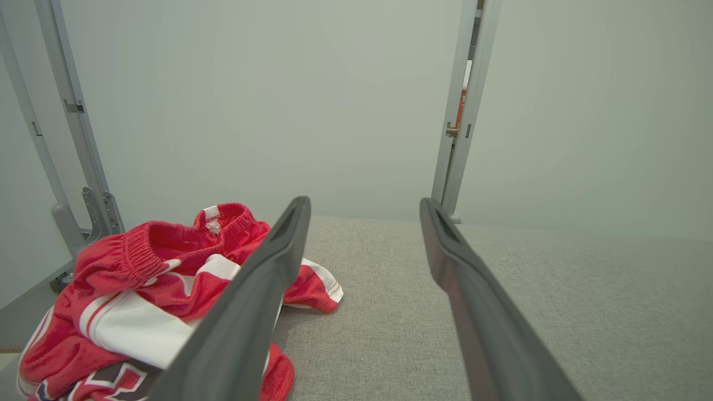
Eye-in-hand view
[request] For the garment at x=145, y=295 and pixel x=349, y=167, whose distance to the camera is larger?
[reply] pixel x=349, y=167
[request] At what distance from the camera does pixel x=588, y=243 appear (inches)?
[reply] roughly 17.9 in
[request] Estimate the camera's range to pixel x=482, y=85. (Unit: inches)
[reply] roughly 26.0 in
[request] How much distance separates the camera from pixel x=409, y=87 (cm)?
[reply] roughly 66.9 cm
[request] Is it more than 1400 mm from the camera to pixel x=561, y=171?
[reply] no
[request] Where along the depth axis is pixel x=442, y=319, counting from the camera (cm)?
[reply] roughly 28.3 cm
